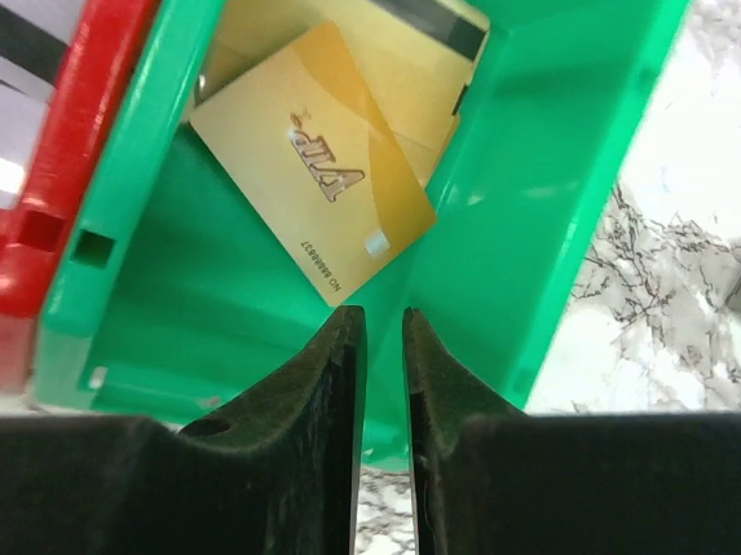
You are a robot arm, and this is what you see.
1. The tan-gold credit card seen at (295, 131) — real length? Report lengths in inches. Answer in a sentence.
Along its longest axis, the tan-gold credit card seen at (295, 131) measures 3.2 inches.
